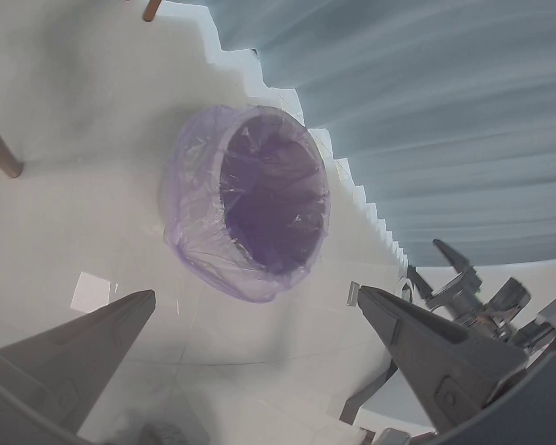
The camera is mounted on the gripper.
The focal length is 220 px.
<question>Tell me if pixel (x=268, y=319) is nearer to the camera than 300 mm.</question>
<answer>No.</answer>
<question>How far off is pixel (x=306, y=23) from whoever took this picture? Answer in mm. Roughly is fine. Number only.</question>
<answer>384</answer>
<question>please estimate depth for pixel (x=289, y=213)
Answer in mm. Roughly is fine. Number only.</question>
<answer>359</answer>
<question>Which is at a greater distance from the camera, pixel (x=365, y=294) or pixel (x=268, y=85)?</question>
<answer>pixel (x=268, y=85)</answer>
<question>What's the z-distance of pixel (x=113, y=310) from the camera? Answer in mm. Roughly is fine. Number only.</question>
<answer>66</answer>
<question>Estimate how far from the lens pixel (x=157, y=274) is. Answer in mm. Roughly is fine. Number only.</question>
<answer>373</answer>
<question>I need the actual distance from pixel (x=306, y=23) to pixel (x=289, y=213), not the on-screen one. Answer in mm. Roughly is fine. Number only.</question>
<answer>459</answer>
